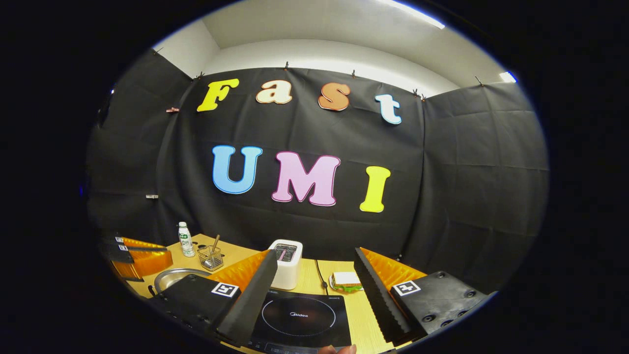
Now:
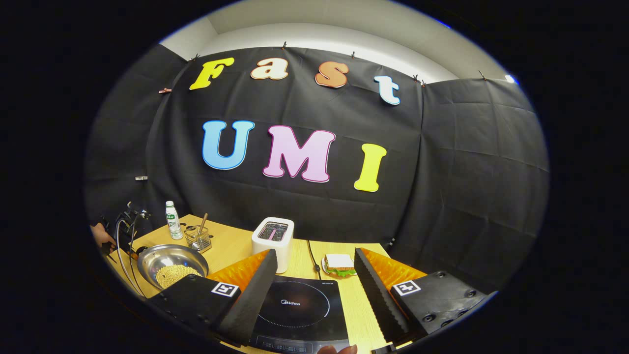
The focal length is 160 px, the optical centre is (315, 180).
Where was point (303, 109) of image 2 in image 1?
[309, 134]
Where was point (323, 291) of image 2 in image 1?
[330, 305]
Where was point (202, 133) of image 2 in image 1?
[212, 157]
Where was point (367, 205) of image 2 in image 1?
[373, 225]
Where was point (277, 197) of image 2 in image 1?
[286, 221]
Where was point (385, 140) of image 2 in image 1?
[389, 161]
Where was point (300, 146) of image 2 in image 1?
[306, 172]
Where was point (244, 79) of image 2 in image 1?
[250, 103]
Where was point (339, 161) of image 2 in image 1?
[345, 185]
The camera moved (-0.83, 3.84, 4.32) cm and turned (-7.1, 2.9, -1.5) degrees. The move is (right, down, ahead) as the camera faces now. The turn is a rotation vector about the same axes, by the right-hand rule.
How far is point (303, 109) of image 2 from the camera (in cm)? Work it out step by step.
Match in image 1: (309, 134)
Lens distortion: too large to triangulate
Depth by eye ≈ 86.9 cm
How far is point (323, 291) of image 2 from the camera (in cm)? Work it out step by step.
Match in image 1: (330, 305)
Lens distortion: too large to triangulate
Depth by eye ≈ 35.4 cm
